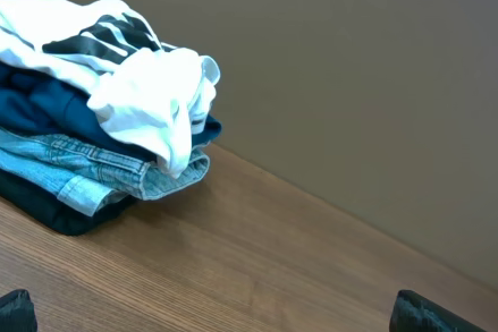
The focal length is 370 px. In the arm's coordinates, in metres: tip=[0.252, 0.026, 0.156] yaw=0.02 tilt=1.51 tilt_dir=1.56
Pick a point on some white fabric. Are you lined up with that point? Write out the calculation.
White fabric: pixel (151, 92)
Where the gripper would land if lowered straight down: below the picture
Offset right in the picture ≈ -0.042 m
Offset up in the picture ≈ 0.239 m
Picture right, in the arm's axes = (cos(yaw), sin(yaw)) = (cos(0.02), sin(0.02)) = (1.000, 0.020)
Picture up, in the arm's axes = (-sin(yaw), cos(yaw)) = (-0.020, 1.000)
Move = offset right × picture right + offset up × picture up = -0.042 × (1.000, 0.020) + 0.239 × (-0.020, 1.000) = (-0.047, 0.238) m
Target = tip + move = (0.252, 0.026) + (-0.047, 0.238) = (0.205, 0.264) m
Length of the move = √((-0.047)² + 0.238²) = 0.243 m
Lined up (within 0.02 m)? 0.243 ≥ 0.02, so no
